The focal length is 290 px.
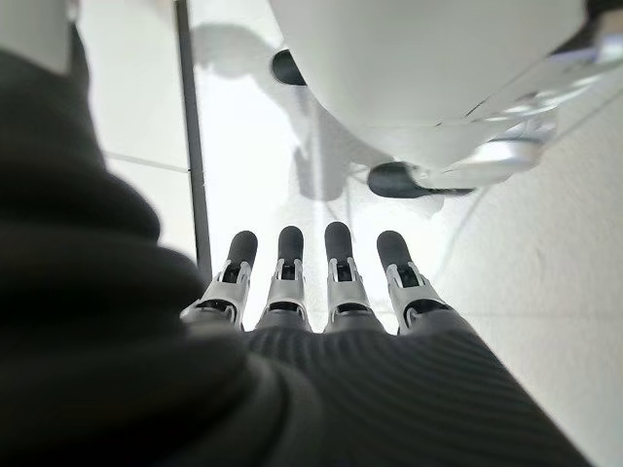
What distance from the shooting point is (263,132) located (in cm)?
58.7

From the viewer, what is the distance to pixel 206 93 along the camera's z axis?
60.3cm

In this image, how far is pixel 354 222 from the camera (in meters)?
0.563

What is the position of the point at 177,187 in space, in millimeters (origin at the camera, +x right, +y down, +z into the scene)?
(-193, -87, 519)

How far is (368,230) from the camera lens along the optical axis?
55.9cm

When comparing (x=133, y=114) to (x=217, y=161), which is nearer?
(x=133, y=114)

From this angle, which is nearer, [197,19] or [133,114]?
[133,114]

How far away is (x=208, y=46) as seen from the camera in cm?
59.5

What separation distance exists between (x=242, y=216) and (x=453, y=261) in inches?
16.19

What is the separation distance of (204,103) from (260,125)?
0.425ft

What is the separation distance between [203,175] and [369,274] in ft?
1.305

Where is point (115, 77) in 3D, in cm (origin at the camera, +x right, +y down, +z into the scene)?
(-23.3, -21.8, 39.7)

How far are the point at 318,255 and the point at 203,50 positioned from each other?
0.483 meters

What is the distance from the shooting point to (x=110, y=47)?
1.270ft

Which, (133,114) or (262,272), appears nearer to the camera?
(133,114)

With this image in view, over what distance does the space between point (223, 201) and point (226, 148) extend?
0.111m

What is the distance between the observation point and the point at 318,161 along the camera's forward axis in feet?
1.870

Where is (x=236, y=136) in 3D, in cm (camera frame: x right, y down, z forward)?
(-10.2, -20.6, 59.9)

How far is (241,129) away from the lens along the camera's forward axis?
23.45 inches

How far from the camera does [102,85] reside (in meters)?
0.378

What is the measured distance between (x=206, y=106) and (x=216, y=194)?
0.183 meters
